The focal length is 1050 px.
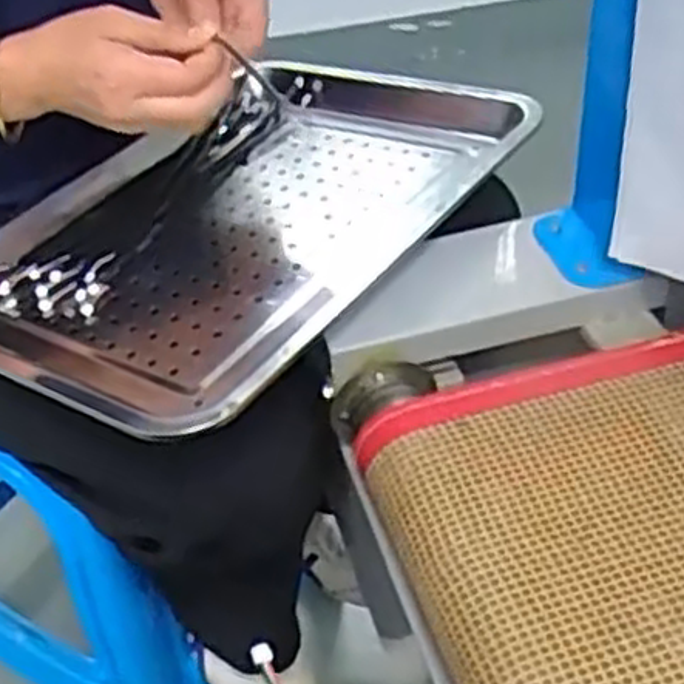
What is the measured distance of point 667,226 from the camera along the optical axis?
1.939 ft

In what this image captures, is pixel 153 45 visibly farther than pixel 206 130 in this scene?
No

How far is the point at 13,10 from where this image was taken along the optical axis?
0.733m

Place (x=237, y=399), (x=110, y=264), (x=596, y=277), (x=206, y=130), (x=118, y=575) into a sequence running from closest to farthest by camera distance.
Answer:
1. (x=237, y=399)
2. (x=596, y=277)
3. (x=110, y=264)
4. (x=206, y=130)
5. (x=118, y=575)

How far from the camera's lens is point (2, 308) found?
700mm

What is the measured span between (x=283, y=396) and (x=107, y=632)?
0.428 m

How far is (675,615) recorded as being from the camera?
19.29 inches

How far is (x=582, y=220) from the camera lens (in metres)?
0.677

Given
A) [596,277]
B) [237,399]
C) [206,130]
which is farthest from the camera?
[206,130]

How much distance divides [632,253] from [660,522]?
165 mm

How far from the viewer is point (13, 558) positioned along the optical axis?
1.219m

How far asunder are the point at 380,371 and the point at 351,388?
0.020 m

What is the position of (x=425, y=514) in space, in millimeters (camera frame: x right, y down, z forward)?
(43, 89, 546)

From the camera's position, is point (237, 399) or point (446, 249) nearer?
point (237, 399)

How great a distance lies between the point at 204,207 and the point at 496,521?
0.345 meters

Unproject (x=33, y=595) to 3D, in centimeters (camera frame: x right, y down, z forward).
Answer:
(-35.8, 29.4, 121.9)

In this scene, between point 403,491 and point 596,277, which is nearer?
point 403,491

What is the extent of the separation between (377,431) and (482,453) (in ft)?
0.199

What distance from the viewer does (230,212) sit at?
75.5cm

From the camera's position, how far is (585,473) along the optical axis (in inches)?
21.63

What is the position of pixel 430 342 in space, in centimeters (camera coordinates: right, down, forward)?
(5.2, 0.0, 62.1)

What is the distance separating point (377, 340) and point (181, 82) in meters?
0.200

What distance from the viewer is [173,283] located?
68.3 centimetres
